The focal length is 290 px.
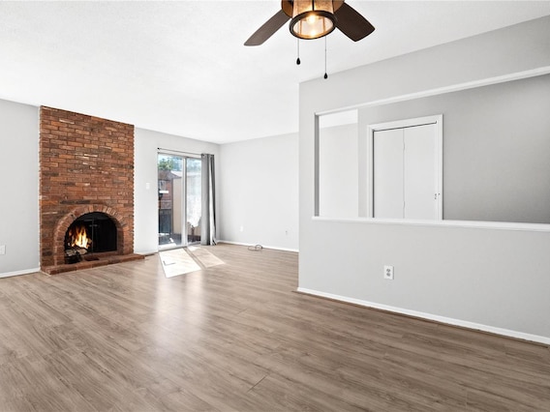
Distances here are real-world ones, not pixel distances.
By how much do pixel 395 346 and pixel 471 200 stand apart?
2.34 meters

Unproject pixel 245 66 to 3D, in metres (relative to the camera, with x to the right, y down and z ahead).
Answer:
(-0.33, -1.52, 3.20)

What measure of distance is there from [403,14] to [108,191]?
204 inches

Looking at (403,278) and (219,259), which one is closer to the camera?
(403,278)

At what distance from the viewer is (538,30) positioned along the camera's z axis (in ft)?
8.04

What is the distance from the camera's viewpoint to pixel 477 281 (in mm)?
2636

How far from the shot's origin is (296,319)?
9.08 feet

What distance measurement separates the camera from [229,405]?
1.59m

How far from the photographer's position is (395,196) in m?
4.29

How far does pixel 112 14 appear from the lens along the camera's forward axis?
2.27 metres

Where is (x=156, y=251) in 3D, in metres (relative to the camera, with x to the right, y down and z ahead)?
(-2.55, 0.98, 6.20)

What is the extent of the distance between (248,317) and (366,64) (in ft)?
9.45

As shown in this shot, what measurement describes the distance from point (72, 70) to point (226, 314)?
3169mm

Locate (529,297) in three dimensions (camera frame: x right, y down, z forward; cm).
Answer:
(203, 73, 245)

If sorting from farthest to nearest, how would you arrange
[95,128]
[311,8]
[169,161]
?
[169,161] → [95,128] → [311,8]

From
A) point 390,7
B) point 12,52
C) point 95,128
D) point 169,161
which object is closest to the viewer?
point 390,7

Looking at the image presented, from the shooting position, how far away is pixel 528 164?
3.44 meters

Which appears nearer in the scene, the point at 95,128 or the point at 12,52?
the point at 12,52

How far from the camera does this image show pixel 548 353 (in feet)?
7.36

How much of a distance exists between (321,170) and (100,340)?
5048 millimetres

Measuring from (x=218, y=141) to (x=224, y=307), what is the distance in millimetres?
5252

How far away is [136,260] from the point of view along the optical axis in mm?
5358

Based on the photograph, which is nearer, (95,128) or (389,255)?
(389,255)
